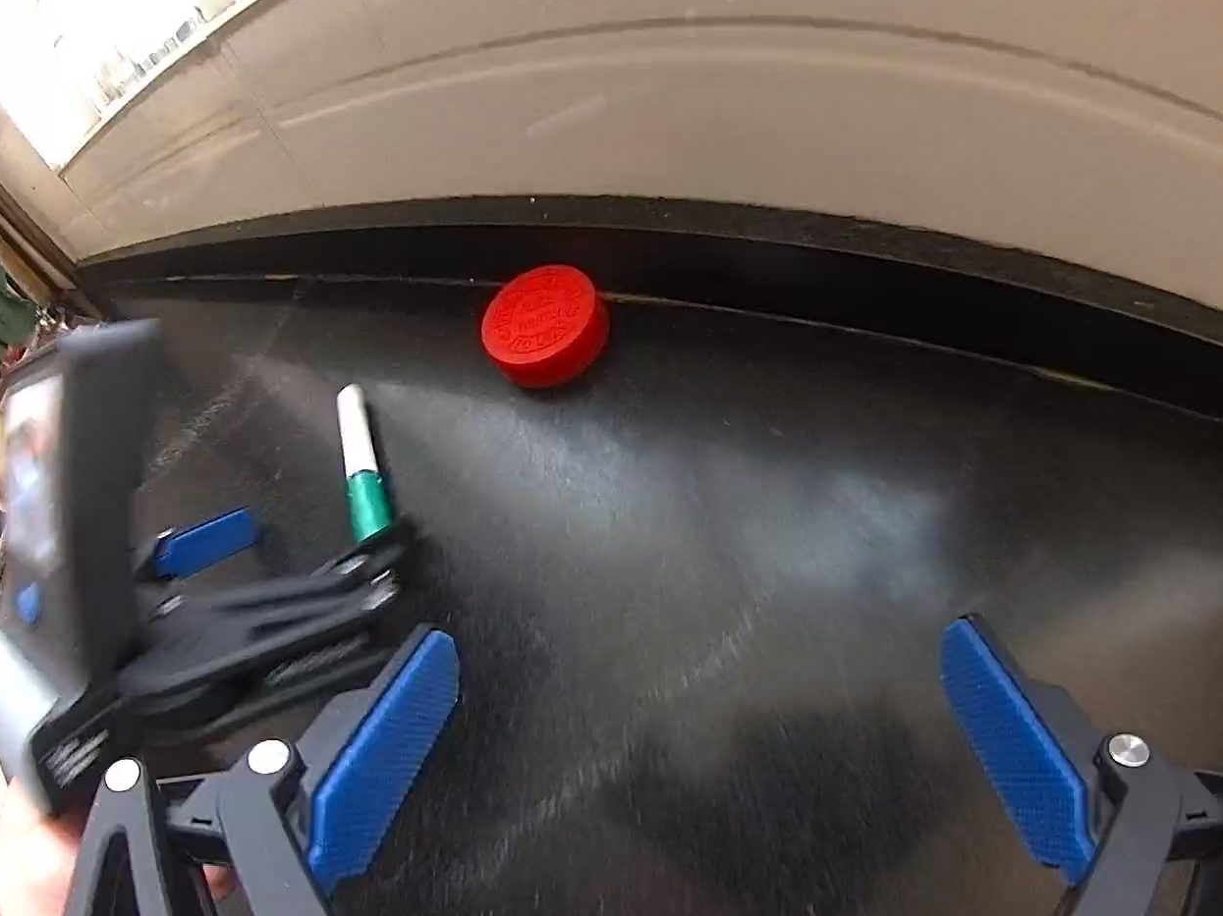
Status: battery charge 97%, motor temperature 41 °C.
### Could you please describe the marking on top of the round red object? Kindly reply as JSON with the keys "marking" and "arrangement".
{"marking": "raised or embossed lettering", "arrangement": "lettering around the edge and in the centre"}

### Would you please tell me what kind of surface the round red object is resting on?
The round red object is resting on a dark, black countertop-like surface.

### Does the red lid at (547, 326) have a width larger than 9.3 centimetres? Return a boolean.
False

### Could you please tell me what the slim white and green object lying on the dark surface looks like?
It looks like a marker pen.

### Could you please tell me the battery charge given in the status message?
The battery charge is 97%.

